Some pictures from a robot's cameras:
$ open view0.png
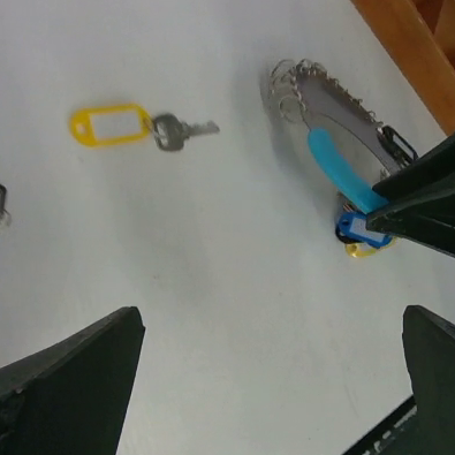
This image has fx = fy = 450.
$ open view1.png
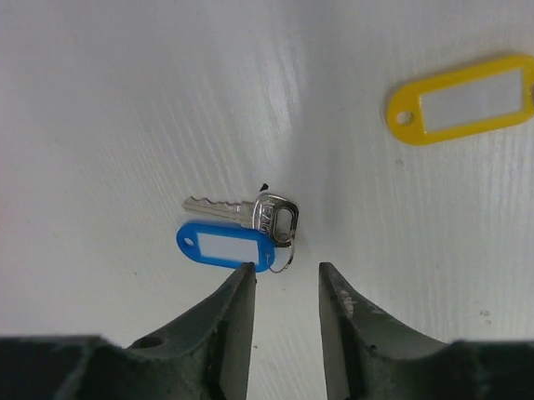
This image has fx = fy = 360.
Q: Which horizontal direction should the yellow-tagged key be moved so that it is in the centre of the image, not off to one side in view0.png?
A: right
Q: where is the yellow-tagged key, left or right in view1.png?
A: right
